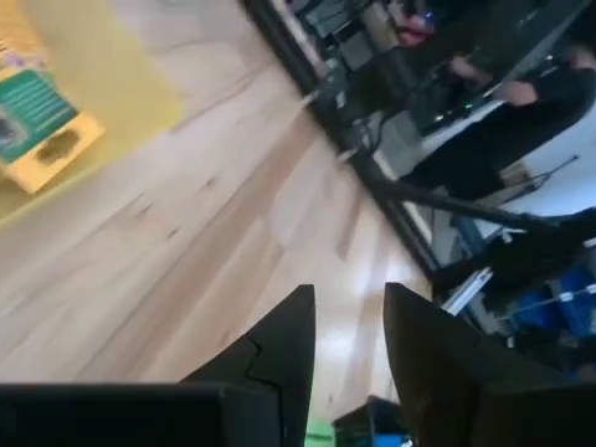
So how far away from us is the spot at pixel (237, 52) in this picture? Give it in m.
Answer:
Roughly 0.528 metres.
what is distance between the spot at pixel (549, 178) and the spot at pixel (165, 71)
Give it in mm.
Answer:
I'd say 4173 millimetres.
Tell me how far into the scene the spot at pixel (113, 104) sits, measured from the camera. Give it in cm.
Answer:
29.2 centimetres from the camera.
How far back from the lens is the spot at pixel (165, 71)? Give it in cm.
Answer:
Approximately 39.5 centimetres.
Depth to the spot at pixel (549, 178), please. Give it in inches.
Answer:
About 145.8 inches.
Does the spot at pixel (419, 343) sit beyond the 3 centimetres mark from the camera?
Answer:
Yes.
